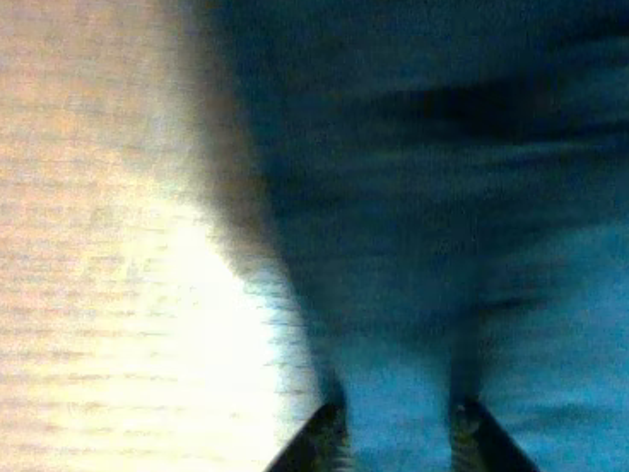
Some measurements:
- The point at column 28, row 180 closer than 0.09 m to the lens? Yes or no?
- No.
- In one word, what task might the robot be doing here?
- Folding
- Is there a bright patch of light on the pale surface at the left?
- Yes, there is a bright glare.
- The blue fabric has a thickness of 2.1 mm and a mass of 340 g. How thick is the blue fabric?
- The blue fabric is 2.1 mm thick.
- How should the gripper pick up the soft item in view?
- Pinch a loose fold gently and lift slowly so it doesn't slip or snag.
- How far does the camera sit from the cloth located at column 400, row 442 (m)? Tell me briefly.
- The depth of the cloth located at column 400, row 442 is 0.128 m.
